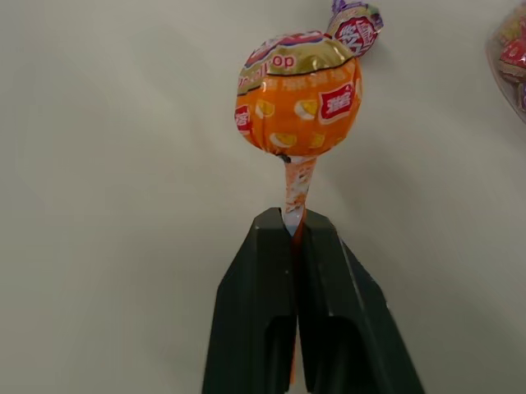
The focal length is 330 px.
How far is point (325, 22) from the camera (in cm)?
17.8
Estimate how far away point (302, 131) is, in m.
0.072
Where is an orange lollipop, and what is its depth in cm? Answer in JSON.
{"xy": [300, 81], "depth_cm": 7.0}
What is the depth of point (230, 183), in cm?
12.7
